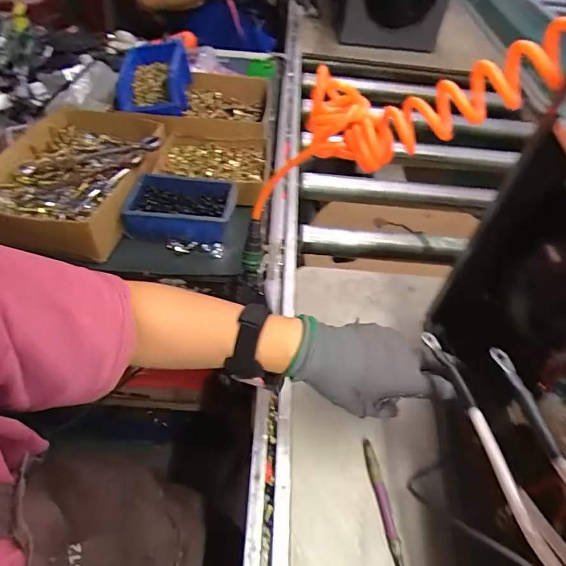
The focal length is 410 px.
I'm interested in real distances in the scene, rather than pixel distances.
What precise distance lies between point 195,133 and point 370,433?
1.722 feet

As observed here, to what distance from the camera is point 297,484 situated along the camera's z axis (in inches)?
16.04

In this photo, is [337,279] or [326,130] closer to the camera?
[326,130]

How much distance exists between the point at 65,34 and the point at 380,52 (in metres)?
0.837

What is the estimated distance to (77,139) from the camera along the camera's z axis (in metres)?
0.639

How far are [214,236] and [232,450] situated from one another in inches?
28.69

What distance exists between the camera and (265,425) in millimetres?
433

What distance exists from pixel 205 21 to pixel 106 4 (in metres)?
0.586

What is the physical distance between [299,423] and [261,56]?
869 mm

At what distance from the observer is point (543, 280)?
40.5 cm

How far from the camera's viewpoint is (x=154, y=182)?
587 millimetres

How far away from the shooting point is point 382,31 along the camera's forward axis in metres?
1.126

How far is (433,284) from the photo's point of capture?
1.904ft

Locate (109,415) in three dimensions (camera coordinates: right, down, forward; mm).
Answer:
(-457, 348, 1071)

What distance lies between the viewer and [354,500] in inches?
15.72

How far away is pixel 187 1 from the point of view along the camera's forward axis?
104.5 centimetres

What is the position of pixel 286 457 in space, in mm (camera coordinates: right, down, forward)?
(4, 180, 420)

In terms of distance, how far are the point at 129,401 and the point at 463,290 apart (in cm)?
68.1

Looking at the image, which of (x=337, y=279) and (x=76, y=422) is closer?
(x=337, y=279)

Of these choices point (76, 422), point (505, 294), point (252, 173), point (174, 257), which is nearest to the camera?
point (505, 294)

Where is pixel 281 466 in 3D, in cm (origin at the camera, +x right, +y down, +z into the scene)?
(-0.2, 18.5, 41.1)

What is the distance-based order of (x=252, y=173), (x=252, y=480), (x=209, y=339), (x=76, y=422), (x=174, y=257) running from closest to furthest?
(x=209, y=339) → (x=252, y=480) → (x=174, y=257) → (x=252, y=173) → (x=76, y=422)

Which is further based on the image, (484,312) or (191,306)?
(484,312)
